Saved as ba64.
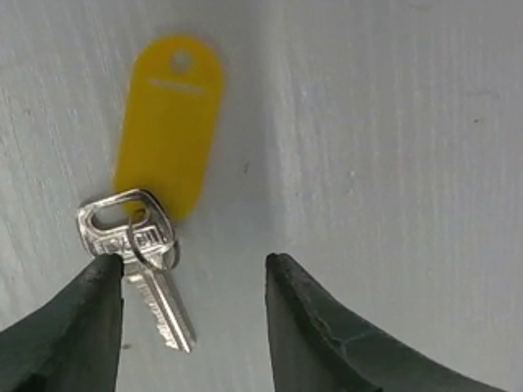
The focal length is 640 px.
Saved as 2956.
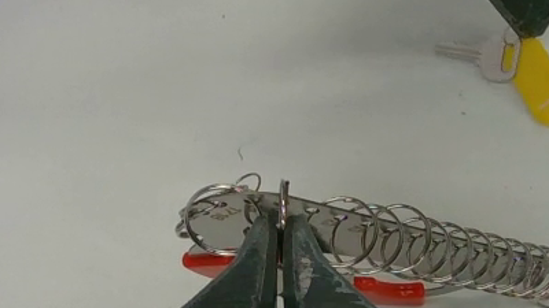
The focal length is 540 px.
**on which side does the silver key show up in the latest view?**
right

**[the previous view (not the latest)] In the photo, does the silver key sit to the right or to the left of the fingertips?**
left

